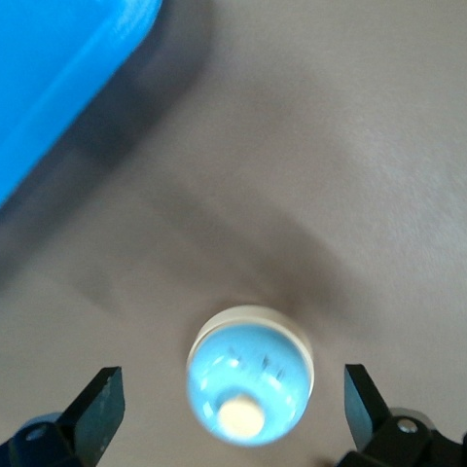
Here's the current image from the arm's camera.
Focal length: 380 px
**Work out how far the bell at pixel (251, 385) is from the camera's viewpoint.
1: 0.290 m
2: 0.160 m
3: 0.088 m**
2: 0.160 m

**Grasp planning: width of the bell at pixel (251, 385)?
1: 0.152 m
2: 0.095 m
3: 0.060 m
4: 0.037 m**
3: 0.060 m

